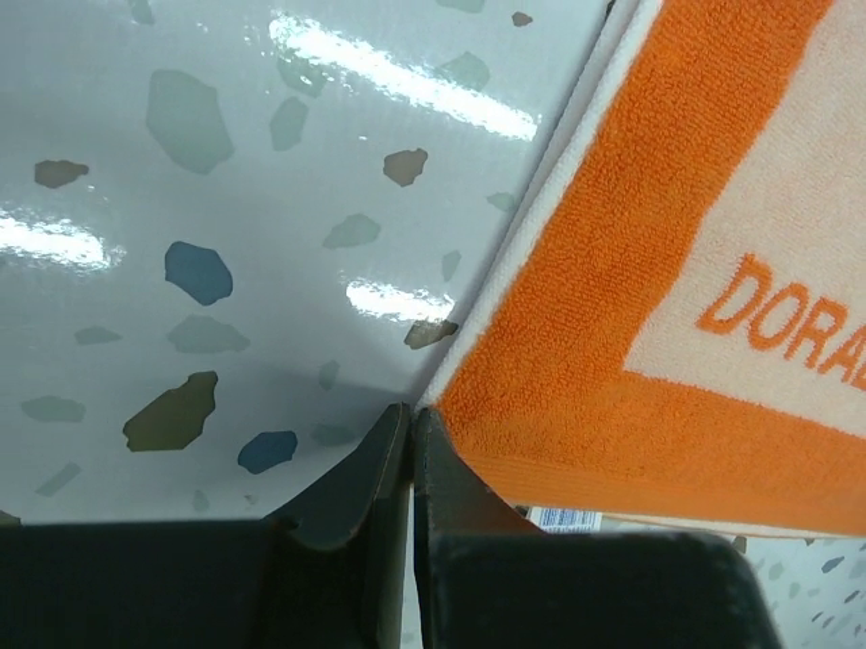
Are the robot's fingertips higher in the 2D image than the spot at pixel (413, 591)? yes
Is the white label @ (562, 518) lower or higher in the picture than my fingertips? lower
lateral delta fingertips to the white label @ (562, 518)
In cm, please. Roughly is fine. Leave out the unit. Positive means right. 5
